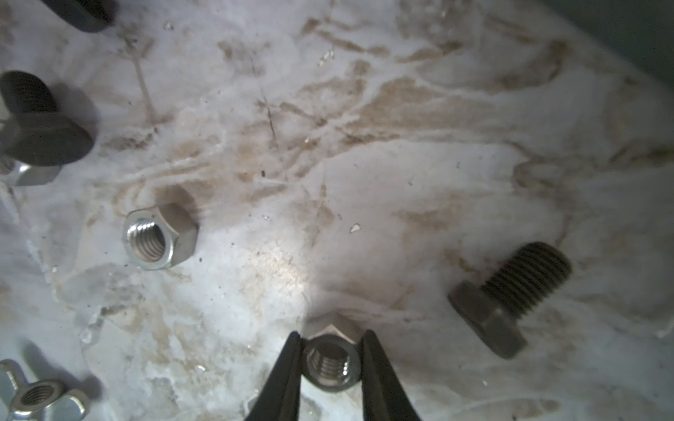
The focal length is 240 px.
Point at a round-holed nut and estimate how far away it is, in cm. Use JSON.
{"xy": [165, 221], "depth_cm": 9.1}
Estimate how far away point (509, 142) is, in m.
0.079
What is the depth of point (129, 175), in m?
0.104
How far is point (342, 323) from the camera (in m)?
0.093
